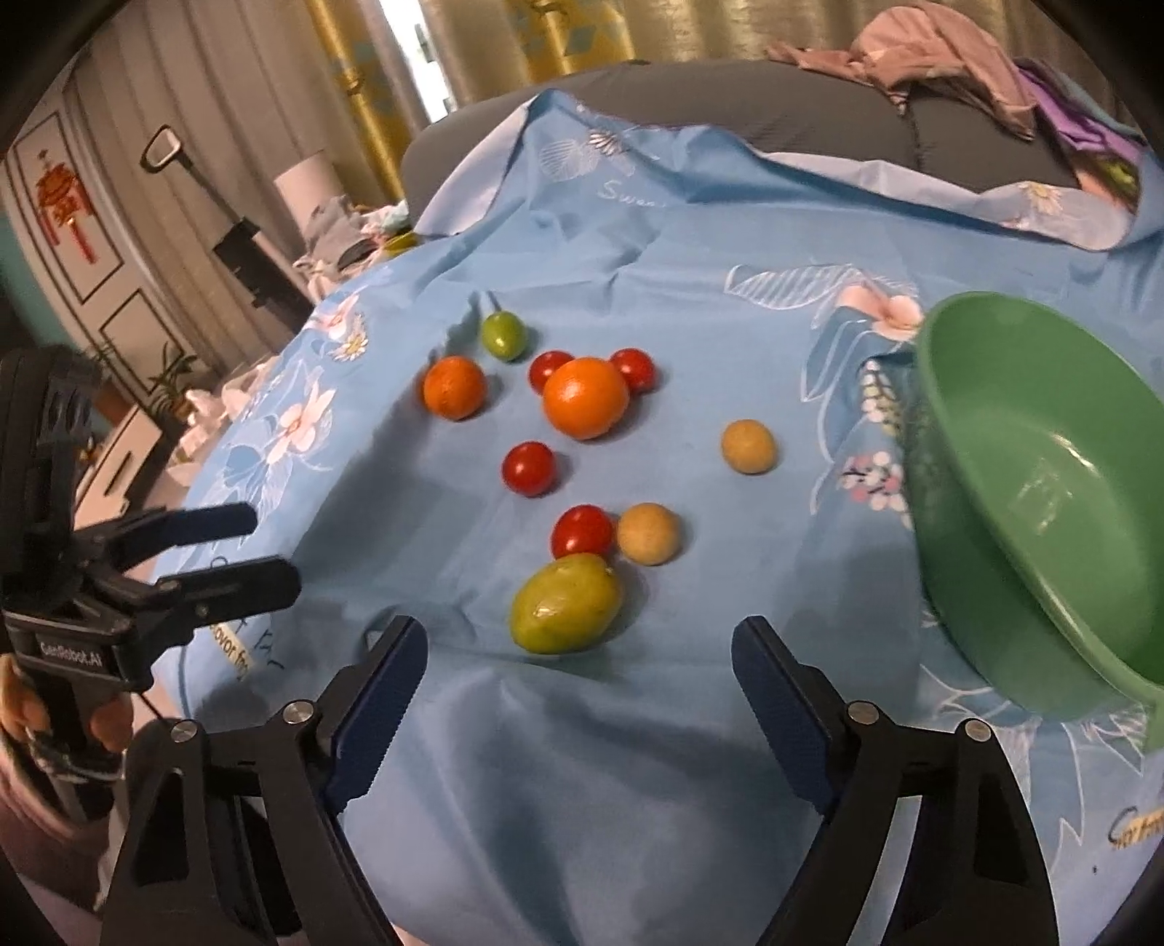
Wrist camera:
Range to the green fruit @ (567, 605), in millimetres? Approx. 157 millimetres.
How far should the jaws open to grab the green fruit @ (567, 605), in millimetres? Approx. 45 millimetres.
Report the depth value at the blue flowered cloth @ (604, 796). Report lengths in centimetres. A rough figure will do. Approx. 13 centimetres.
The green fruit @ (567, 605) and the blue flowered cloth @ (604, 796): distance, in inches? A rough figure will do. Approx. 3 inches.
